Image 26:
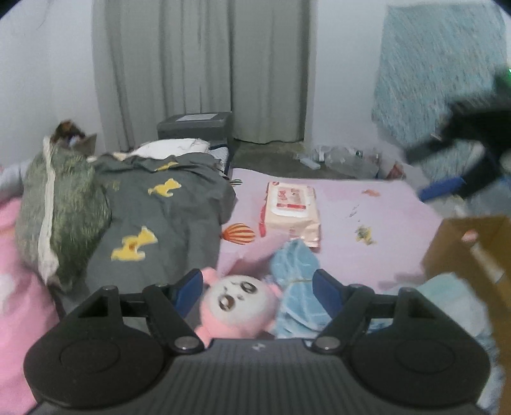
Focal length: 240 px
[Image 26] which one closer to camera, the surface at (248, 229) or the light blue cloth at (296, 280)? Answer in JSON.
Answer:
{"estimate": "light blue cloth at (296, 280)"}
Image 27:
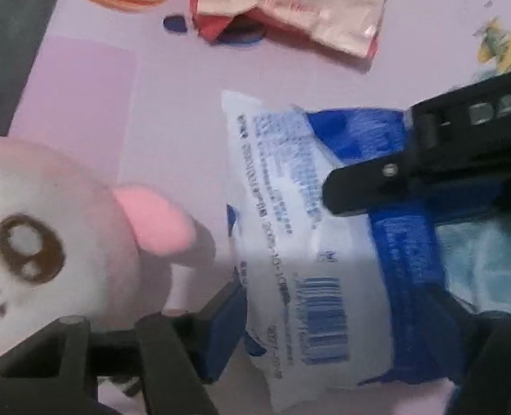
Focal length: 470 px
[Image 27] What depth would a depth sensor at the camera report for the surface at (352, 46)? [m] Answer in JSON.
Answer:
{"estimate_m": 0.24}
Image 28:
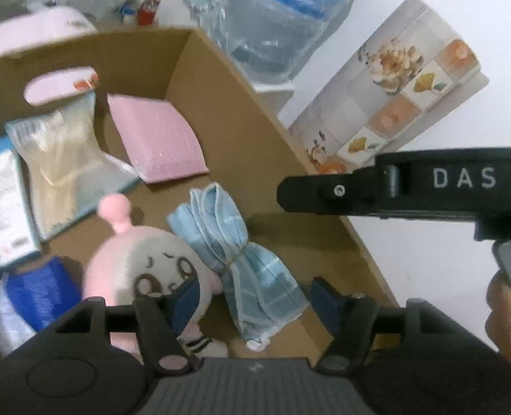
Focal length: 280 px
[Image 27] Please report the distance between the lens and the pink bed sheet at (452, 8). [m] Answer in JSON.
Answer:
{"estimate_m": 0.30}
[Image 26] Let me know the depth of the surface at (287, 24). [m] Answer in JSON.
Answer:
{"estimate_m": 1.63}
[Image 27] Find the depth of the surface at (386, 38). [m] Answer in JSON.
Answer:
{"estimate_m": 0.27}
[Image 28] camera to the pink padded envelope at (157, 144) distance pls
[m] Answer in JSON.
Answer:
{"estimate_m": 0.23}
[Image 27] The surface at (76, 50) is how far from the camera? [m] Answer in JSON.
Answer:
{"estimate_m": 0.22}
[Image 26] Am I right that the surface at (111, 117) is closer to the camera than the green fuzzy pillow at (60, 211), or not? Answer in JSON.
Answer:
{"estimate": false}
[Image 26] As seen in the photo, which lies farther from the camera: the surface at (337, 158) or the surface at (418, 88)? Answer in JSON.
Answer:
{"estimate": "surface at (337, 158)"}
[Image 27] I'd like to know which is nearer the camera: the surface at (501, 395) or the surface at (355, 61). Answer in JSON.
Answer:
{"estimate": "surface at (501, 395)"}
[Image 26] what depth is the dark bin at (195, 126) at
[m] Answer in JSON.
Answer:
{"estimate_m": 1.65}
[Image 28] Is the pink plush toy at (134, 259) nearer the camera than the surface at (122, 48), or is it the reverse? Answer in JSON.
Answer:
{"estimate": "pink plush toy at (134, 259)"}
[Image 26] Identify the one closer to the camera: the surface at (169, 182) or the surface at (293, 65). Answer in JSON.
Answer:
{"estimate": "surface at (169, 182)"}
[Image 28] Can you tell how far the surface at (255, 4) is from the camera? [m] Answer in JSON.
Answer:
{"estimate_m": 0.48}
